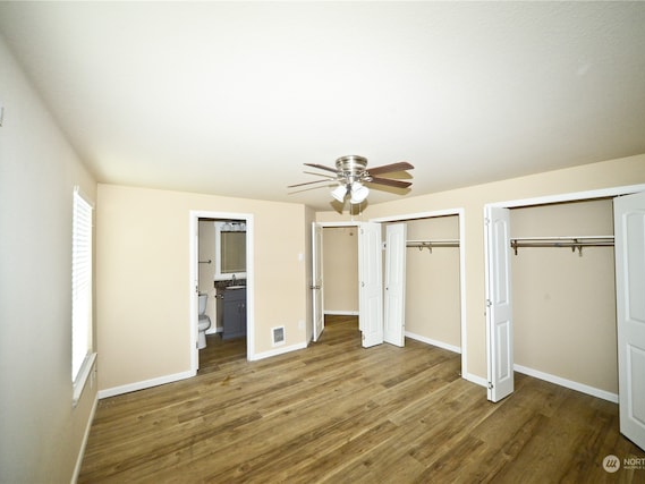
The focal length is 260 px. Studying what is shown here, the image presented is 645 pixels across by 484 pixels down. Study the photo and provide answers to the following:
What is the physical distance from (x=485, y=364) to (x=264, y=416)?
2597mm

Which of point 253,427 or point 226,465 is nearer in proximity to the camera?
point 226,465

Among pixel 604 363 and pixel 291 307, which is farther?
pixel 291 307

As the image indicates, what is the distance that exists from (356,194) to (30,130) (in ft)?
5.89

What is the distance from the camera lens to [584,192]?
2436 mm

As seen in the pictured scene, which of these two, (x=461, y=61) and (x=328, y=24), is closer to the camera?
(x=328, y=24)

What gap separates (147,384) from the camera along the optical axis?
10.4ft

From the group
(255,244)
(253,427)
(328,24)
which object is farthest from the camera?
(255,244)

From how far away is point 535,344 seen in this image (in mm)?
3332

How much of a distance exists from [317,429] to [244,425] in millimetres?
699

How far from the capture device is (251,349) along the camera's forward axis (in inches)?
152

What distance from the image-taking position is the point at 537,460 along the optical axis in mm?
2055

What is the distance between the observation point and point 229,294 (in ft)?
15.8

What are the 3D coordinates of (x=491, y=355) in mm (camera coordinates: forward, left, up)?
(2830, -1832, -1231)

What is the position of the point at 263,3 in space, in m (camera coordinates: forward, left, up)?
(0.82, 0.18, 0.74)

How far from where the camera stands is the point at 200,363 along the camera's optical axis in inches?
150

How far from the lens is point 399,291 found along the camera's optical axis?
176 inches

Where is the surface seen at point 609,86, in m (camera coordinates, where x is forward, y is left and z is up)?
(1.25, -1.38, 0.74)

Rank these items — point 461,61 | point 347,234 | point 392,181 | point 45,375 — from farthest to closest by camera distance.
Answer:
point 347,234
point 392,181
point 45,375
point 461,61

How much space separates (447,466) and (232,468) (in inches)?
64.8

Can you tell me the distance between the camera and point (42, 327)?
4.31ft

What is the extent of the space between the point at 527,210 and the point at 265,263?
368 cm

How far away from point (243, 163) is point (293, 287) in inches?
95.4
